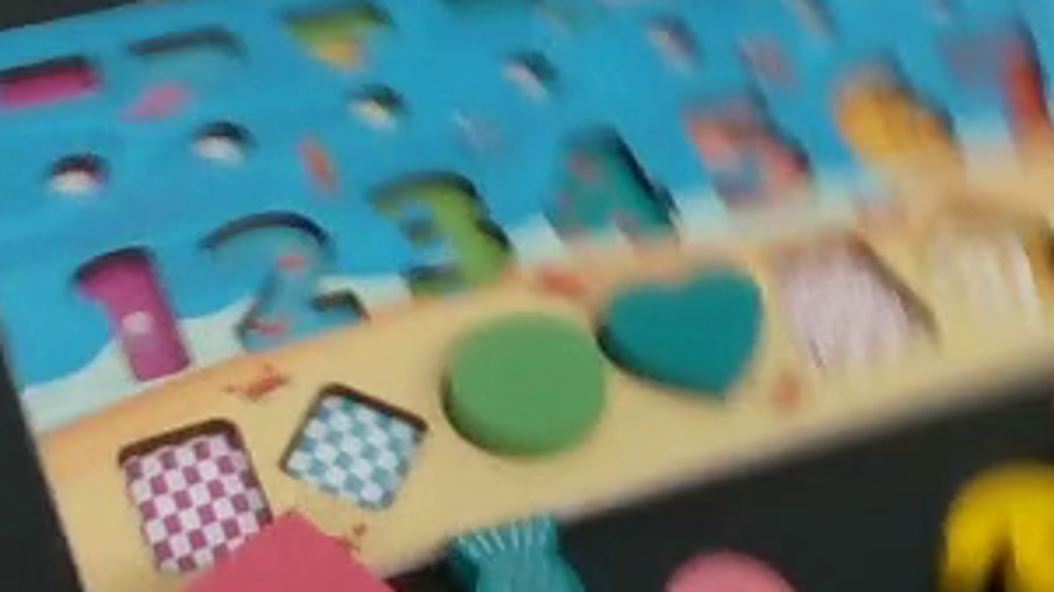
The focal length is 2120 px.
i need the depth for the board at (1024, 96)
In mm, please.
roughly 533mm
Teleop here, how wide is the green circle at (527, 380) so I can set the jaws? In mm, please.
roughly 33mm
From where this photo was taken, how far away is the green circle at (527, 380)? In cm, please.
roughly 44.9cm
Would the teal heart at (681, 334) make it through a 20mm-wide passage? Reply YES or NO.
NO
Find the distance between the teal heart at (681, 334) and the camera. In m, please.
roughly 0.461m
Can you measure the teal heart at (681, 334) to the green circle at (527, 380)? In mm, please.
roughly 36mm
